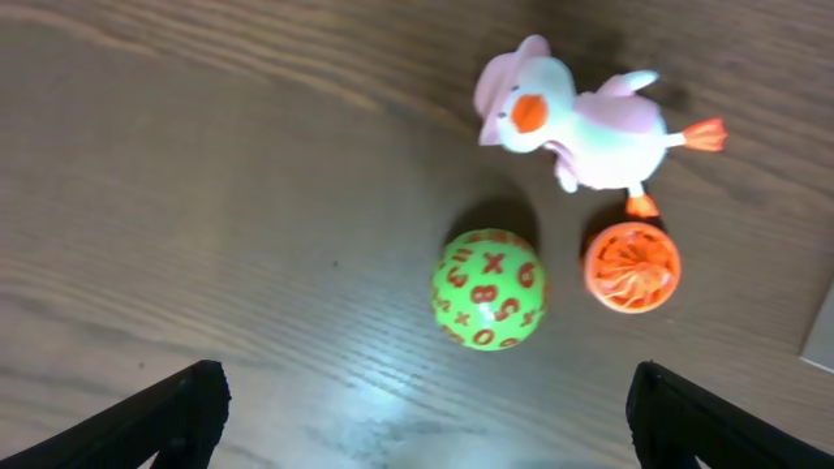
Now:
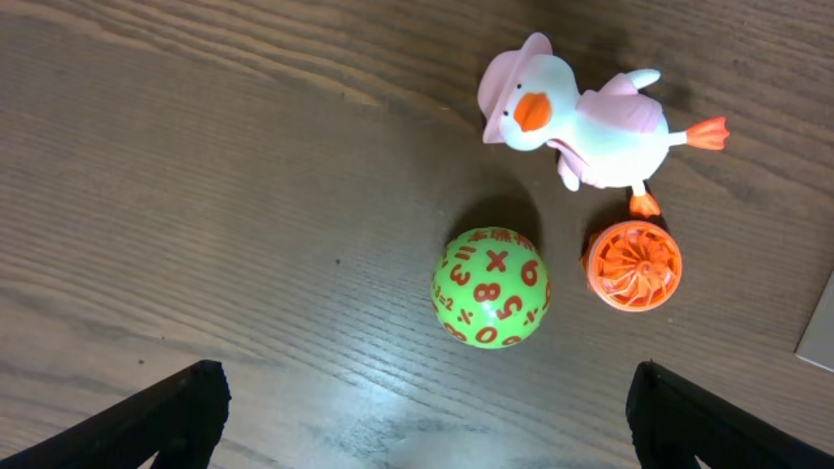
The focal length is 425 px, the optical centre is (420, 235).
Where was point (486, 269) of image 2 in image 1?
[483, 271]
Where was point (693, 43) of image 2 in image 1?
[690, 44]
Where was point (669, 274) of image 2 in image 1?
[667, 275]
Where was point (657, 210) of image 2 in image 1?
[654, 211]
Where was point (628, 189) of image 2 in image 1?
[625, 190]
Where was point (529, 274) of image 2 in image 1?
[526, 276]
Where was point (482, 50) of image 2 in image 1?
[479, 52]
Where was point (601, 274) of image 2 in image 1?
[599, 275]
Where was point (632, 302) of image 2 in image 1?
[630, 304]
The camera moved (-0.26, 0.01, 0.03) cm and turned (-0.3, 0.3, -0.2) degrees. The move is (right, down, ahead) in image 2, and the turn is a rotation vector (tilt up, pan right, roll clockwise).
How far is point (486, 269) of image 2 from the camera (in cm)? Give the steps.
Same point in image 1: (483, 271)
Lens distortion: small
With the camera's turn undone = (483, 271) rotated by (0.3, -0.3, 0.2) degrees = (481, 269)
Shift in x = 481 - 486 = -5 px, too small to triangulate
Estimated depth ≈ 20.8 cm
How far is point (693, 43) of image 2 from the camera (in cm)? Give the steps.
Same point in image 1: (690, 44)
Lens distortion: small
With the camera's turn undone = (690, 44) rotated by (0.3, -0.3, 0.2) degrees = (688, 43)
Shift in x = 688 - 693 = -5 px, too small to triangulate
Estimated depth ≈ 25.4 cm
